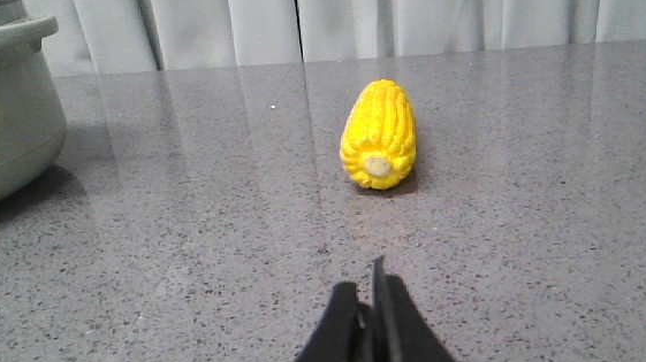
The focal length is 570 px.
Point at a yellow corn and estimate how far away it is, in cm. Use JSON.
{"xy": [379, 136], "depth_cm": 36.2}
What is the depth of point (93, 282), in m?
0.306
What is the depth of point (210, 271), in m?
0.307
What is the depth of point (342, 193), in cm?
38.4
